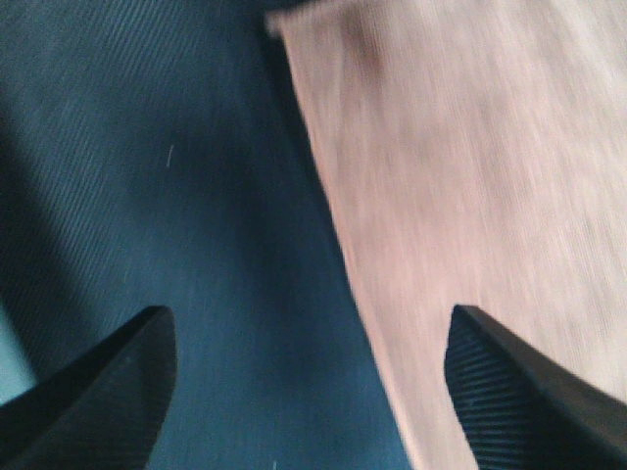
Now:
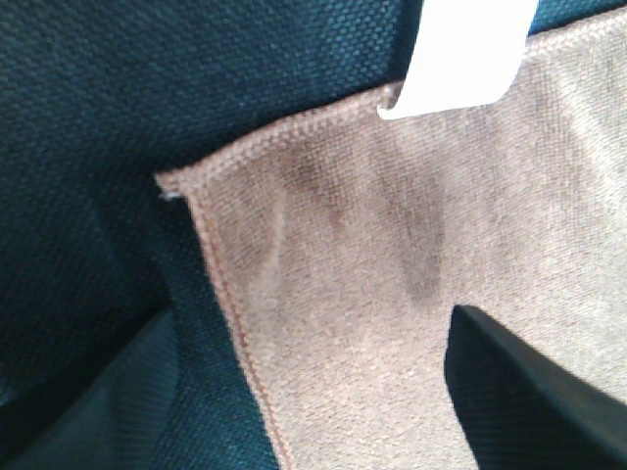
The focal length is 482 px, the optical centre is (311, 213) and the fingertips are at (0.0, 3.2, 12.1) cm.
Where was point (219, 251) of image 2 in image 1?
[302, 82]
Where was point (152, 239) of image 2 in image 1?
[262, 68]
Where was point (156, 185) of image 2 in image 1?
[264, 22]
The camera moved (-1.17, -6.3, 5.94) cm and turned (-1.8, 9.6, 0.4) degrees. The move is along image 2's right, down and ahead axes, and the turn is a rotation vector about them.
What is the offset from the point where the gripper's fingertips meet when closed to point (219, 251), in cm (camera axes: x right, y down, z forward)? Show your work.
In image 1: (302, 82)
Lens distortion: small
With the camera's turn undone = (302, 82) rotated by (1.8, -9.6, -0.4) degrees = (219, 63)
Disparity in y = 63 - 251 = -188 px
Pixels from centre = 63 - 213 = -150 px
Depth = (focal length * move down - pixels from centre * move ahead) / disparity = (482 * (-6.3) - (-150) * 5.94) / (-188) = (-3036.6 - (-891)) / (-188) = -2145.6 / (-188) = 11.4 cm
Right of the camera = (x - centre x) * depth / focal length = (219 - 311) * 11.4 / 482 = -2.2 cm
Down from the camera = (y - centre y) * depth / focal length = (251 - 213) * 11.4 / 482 = 0.9 cm
From the fingertips = (right, down, depth) - fingertips = (-2.2, 0.9, 11.4) - (0.0, 3.2, 12.1) = (-2.2, -2.3, -0.7) cm
Between the fingers? no
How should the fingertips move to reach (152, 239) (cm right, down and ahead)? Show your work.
In image 1: (262, 68)
Lens distortion: small
With the camera's turn undone = (262, 68) rotated by (1.8, -9.6, -0.4) degrees = (176, 47)
Disparity in y = 47 - 239 = -192 px
Pixels from centre = 47 - 213 = -166 px
Depth = (focal length * move down - pixels from centre * move ahead) / disparity = (482 * (-6.3) - (-166) * 5.94) / (-192) = (-3036.6 - (-986.04)) / (-192) = -2050.56 / (-192) = 10.7 cm
Right of the camera = (x - centre x) * depth / focal length = (152 - 311) * 10.7 / 482 = -3.5 cm
Down from the camera = (y - centre y) * depth / focal length = (239 - 213) * 10.7 / 482 = 0.6 cm
From the fingertips = (right, down, depth) - fingertips = (-3.5, 0.6, 10.7) - (0.0, 3.2, 12.1) = (-3.5, -2.6, -1.4) cm
Between the fingers? no
